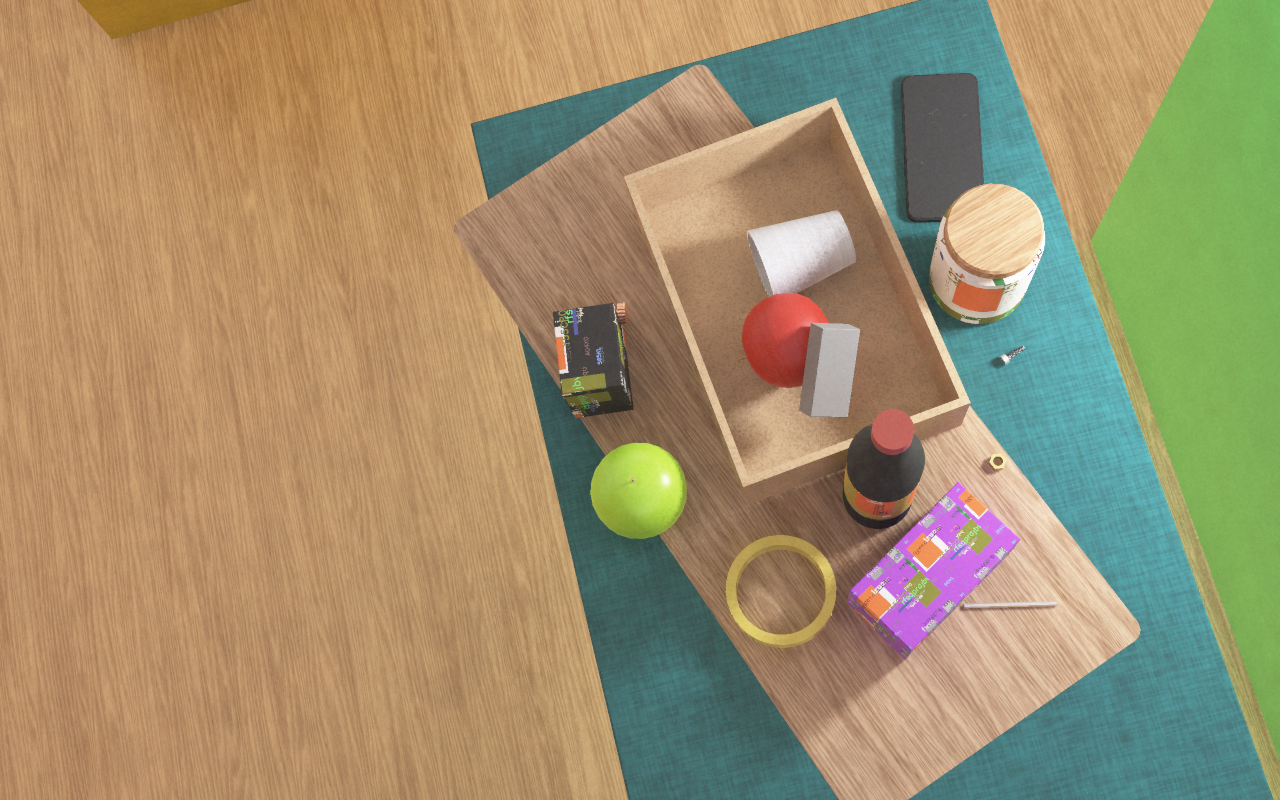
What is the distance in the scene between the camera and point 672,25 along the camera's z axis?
2412 mm

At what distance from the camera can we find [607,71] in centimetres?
240.2

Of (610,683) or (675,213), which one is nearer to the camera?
(610,683)

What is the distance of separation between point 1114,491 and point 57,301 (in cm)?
179.2

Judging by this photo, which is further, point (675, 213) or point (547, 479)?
point (547, 479)

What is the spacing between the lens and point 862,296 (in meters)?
1.319

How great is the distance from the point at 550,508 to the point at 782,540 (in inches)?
39.50

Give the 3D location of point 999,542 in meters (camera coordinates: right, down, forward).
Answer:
(0.288, 0.114, 1.176)

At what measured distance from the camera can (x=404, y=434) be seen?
7.453ft

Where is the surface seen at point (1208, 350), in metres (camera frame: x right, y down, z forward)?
(0.723, -0.063, 1.863)

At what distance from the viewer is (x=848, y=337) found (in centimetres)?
121.5

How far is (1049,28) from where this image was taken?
2.338m

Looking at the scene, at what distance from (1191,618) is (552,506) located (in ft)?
3.807

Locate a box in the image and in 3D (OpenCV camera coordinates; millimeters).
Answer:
(932, 570), at (235, 137, 1175)

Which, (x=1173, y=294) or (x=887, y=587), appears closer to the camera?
(x=887, y=587)

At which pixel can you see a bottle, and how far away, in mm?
[883,470], 1103 mm

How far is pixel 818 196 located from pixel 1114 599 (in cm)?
44.1

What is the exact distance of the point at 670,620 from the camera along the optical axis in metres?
1.263

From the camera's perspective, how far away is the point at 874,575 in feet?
3.869
